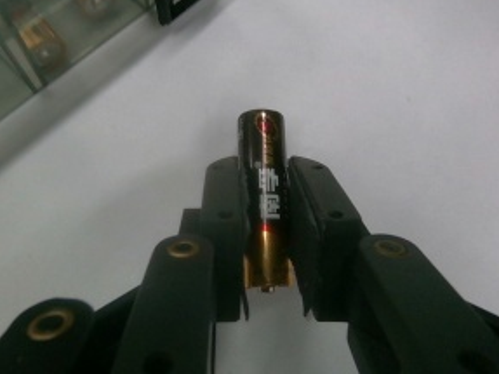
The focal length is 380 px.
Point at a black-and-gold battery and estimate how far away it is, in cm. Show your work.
Position in the image: (261, 150)
Edge pixels: (260, 110), (269, 290)
Size in the image = √((269 − 260)² + (290 − 110)²) = 180 px
Actual size ≈ 4.3 cm
Distance from the camera = focal length × actual size / size in the image = 380 × 4.3 / 180 = 9.1 cm
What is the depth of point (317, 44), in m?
0.146
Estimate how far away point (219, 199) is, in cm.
7.9
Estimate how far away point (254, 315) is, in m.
0.113
